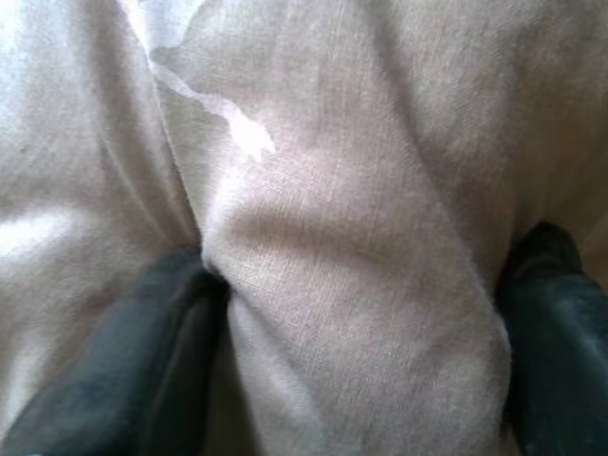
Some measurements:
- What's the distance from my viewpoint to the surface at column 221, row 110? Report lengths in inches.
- In camera coordinates, the surface at column 221, row 110 has a depth of 3.0 inches.
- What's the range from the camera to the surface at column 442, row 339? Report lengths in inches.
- The camera sees the surface at column 442, row 339 at a depth of 2.7 inches.
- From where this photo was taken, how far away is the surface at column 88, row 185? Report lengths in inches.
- The distance between the lens and the surface at column 88, row 185 is 3.6 inches.
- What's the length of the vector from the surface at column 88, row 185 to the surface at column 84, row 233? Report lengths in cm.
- Straight-line distance, the surface at column 88, row 185 to the surface at column 84, row 233: 0.8 centimetres.
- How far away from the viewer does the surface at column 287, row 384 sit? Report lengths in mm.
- Relative to the camera, the surface at column 287, row 384 sits at a depth of 74 millimetres.
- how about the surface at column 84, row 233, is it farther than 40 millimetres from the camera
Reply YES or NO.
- YES.
